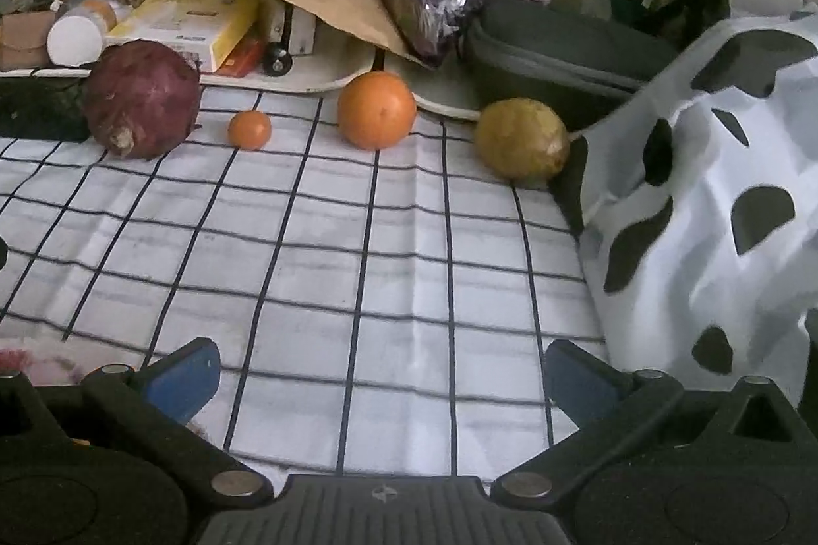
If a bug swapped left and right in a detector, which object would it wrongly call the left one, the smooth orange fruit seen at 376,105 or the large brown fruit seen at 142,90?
the smooth orange fruit
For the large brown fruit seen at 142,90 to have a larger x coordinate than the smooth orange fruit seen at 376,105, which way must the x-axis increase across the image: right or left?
left
